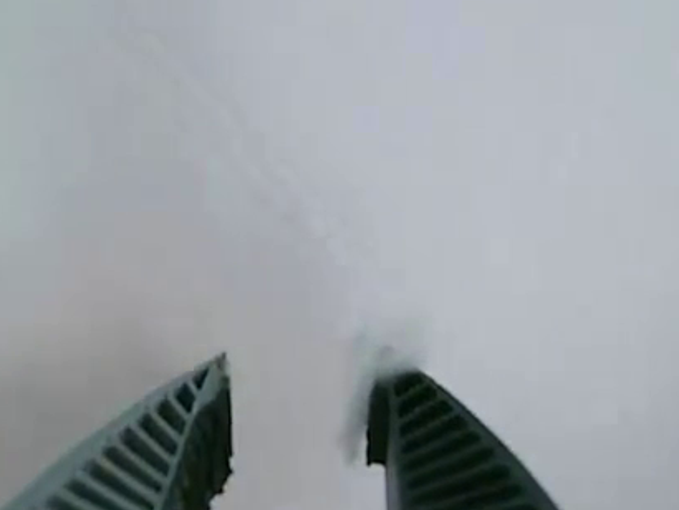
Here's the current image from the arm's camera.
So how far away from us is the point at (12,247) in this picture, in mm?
Around 182 millimeters
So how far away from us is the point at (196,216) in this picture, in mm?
Around 189 millimeters
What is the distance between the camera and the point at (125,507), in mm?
Around 94 millimeters
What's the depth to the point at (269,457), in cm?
Around 18 centimeters
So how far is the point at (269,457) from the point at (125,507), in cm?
Around 9 centimeters
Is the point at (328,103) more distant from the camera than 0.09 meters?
Yep
